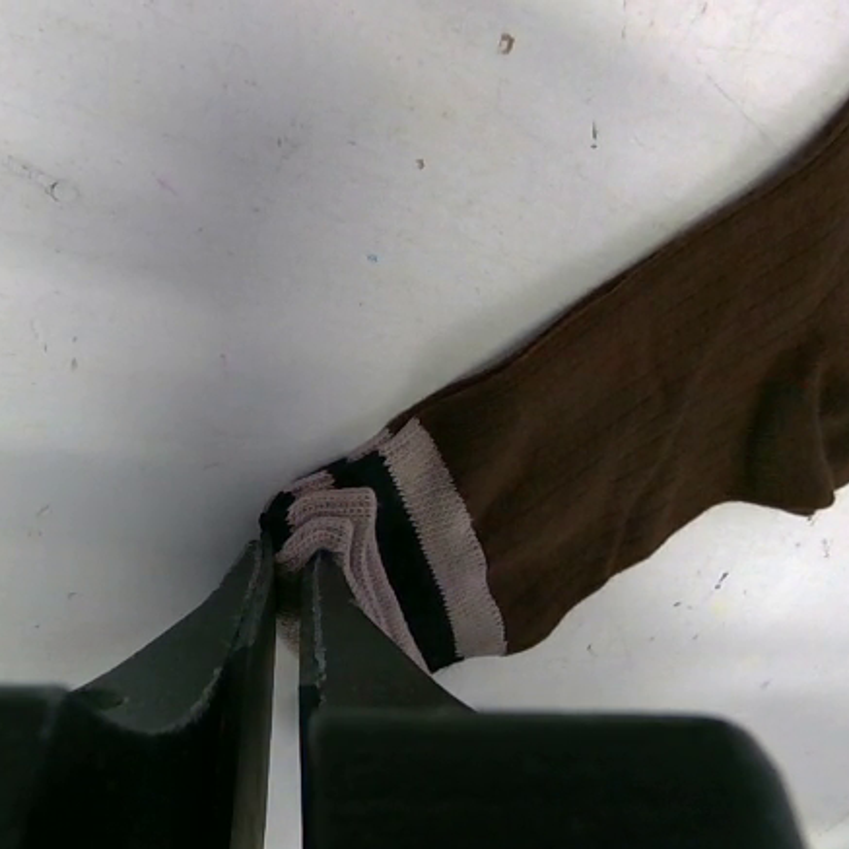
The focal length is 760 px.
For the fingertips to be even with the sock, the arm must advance 1.8 in.
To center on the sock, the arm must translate right.
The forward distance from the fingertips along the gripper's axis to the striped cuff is 0.5 in.
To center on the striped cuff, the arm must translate right.
